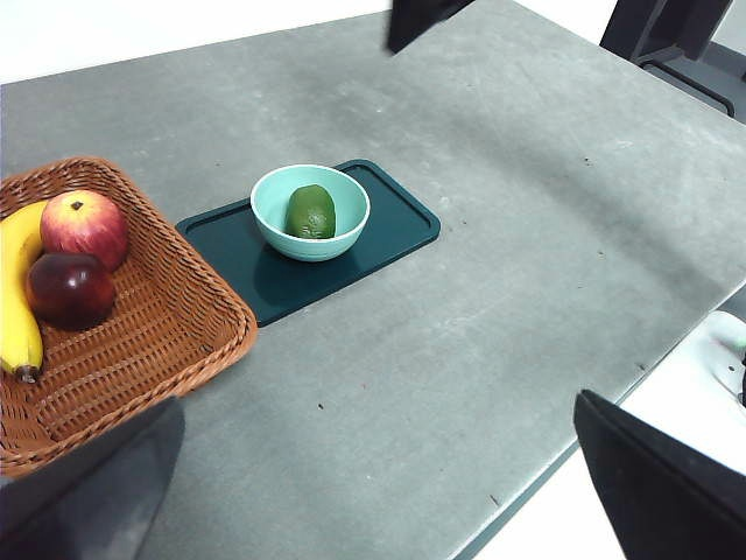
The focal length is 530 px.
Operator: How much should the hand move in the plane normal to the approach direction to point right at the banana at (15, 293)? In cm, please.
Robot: Aligning the claw with the banana at (15, 293) in the tool frame takes 29.6 cm to the left and 8.9 cm down.
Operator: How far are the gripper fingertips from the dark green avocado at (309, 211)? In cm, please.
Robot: 43.6 cm away.
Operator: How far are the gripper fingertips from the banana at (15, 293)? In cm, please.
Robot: 42.6 cm away.
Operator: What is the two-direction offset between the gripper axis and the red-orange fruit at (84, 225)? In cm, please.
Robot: The in-plane displacement from the gripper axis to the red-orange fruit at (84, 225) amounts to 25.4 cm to the left and 4.4 cm down.
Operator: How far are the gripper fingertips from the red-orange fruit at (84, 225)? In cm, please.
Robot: 42.3 cm away.
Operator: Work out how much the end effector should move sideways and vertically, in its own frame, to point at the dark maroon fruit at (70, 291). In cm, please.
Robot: The sideways and vertical offset from the gripper's axis to the dark maroon fruit at (70, 291) is 24.7 cm to the left and 8.4 cm down.
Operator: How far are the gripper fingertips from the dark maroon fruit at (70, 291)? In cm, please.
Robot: 38.7 cm away.
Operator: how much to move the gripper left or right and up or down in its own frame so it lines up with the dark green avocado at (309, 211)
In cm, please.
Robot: Move the gripper 7.5 cm to the left and 5.2 cm down.
